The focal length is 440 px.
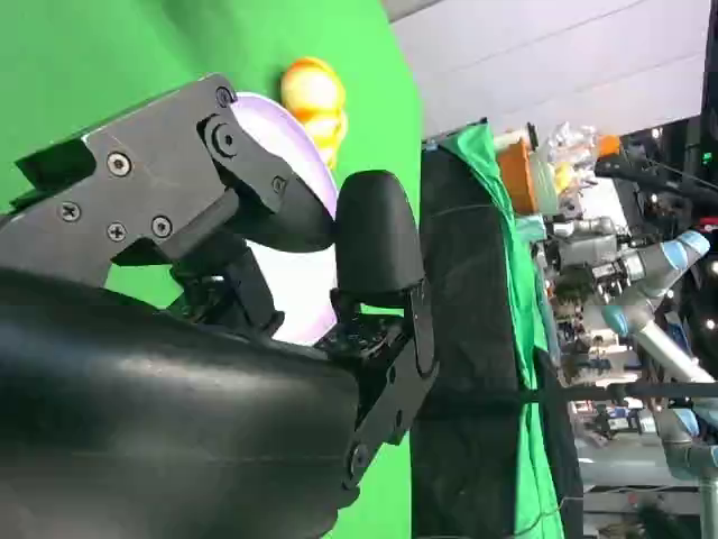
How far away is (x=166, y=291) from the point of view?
11.44 inches

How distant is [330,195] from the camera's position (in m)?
0.44
